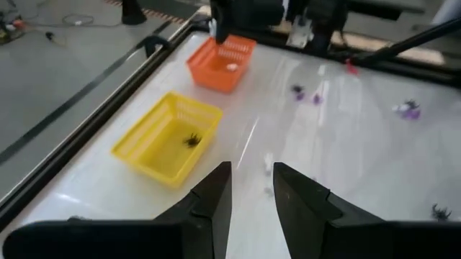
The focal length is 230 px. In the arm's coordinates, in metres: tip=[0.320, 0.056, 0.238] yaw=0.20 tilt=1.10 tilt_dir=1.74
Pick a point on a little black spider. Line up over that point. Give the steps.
Little black spider: pixel (191, 140)
Spot straight below the gripper: below the image
Offset right in the image ≈ -0.069 m
Offset up in the image ≈ 0.212 m
Image right, in the arm's axes = (cos(yaw), sin(yaw)) = (cos(0.20), sin(0.20)) = (0.980, 0.199)
Image up, in the arm's axes = (-sin(yaw), cos(yaw)) = (-0.199, 0.980)
Move = offset right * image right + offset up * image up = -0.069 * (0.980, 0.199) + 0.212 * (-0.199, 0.980) = (-0.110, 0.194) m
Goal = tip + move = (0.320, 0.056) + (-0.110, 0.194) = (0.210, 0.250) m
Length of the move = sqrt((-0.110)^2 + 0.194^2) = 0.223 m
Lined up before moving (within 0.02 m)? 0.223 >= 0.02, so no
